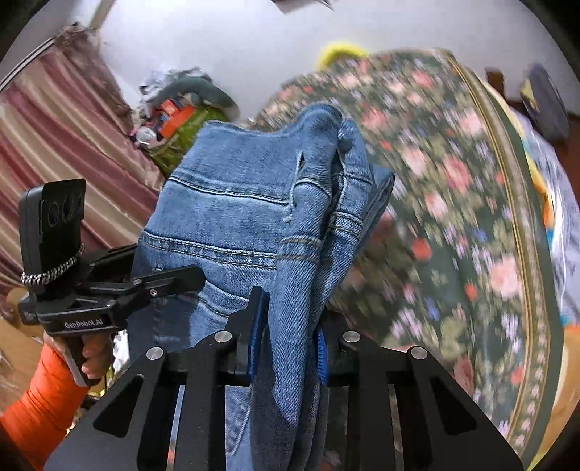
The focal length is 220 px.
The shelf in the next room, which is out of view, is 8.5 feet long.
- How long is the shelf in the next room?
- The shelf in the next room is 8.5 feet long.
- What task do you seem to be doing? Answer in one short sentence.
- I seem to be picking up or handling a piece of blue denim clothing.
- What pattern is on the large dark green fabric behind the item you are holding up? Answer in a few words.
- Pink and white flowers
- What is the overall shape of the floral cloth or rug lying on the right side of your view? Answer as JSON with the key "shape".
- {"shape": "rectangular"}
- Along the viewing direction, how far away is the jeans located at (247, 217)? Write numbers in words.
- five inches
